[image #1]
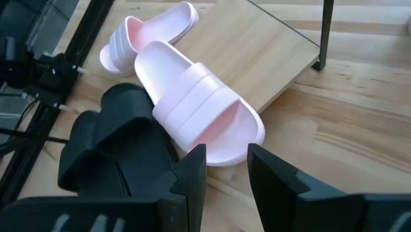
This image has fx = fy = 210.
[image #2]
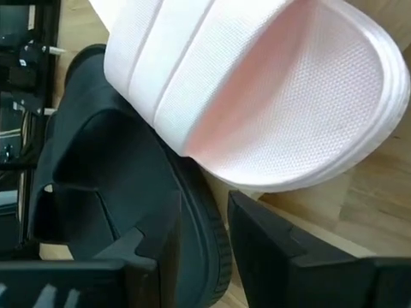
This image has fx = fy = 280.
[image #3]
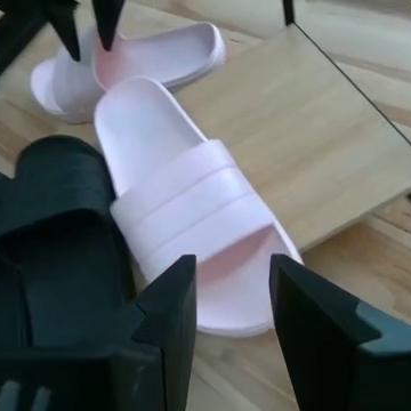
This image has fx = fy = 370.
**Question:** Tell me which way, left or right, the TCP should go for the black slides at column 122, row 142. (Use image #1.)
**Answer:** left

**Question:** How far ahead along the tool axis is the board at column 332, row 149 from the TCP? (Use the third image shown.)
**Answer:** about 0.196 m

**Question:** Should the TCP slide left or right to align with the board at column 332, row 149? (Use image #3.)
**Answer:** right

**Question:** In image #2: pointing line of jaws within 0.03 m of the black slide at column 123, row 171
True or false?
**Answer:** false

